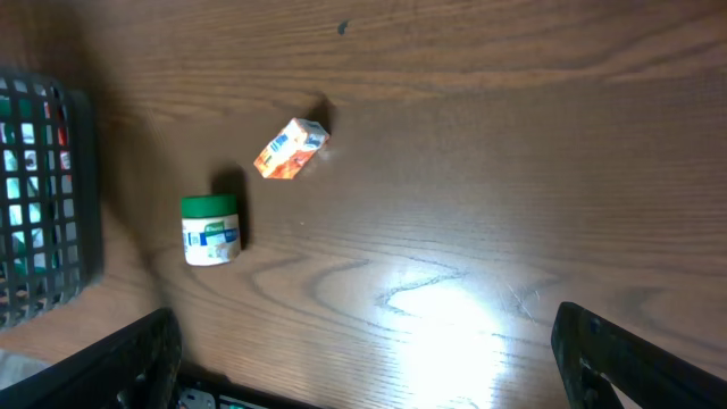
gripper lateral delta to the lid (inches; count right as positive) = -6.9
fingertips to the lid along approach axis (inches) = 13.2
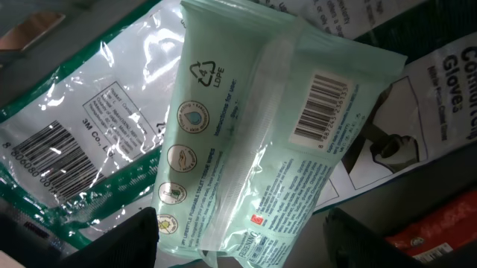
gripper lateral delta to the pale green packet (inches; positive means right) = 0.6
fingertips to the pale green packet along approach axis (inches) = 0.7
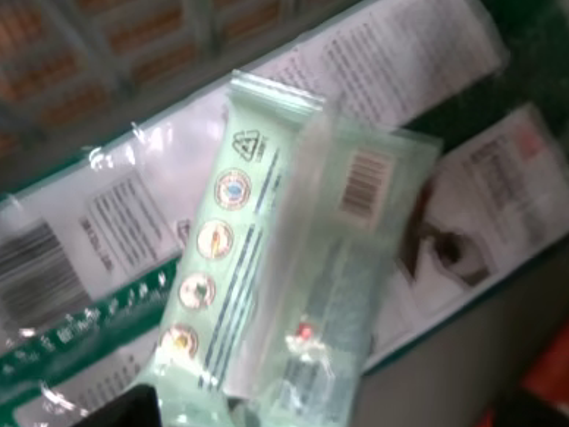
gripper lateral delta to the barcode at x=24, y=269 (inches; count right as positive) = -4.5
fingertips to the barcode at x=24, y=269 along approach axis (inches) = 3.4
